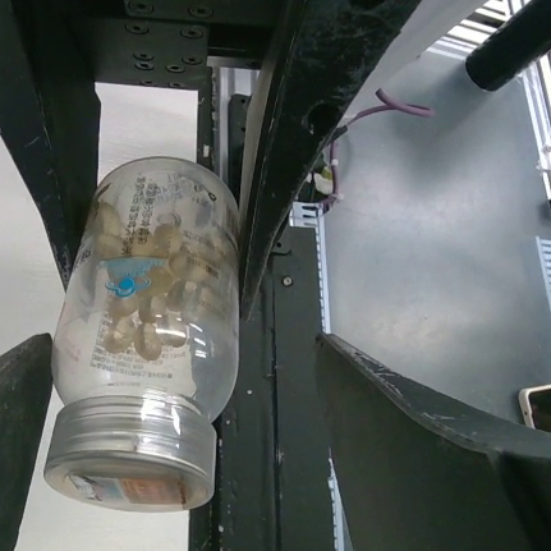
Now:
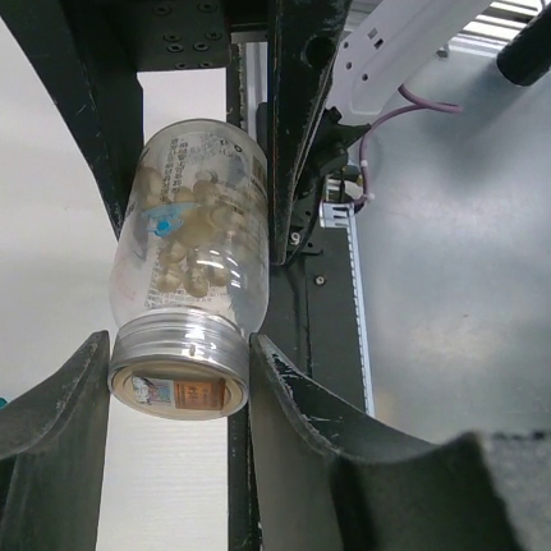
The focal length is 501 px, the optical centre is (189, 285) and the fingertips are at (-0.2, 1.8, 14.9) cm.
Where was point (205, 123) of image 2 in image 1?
[175, 162]
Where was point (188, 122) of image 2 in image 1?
[157, 158]
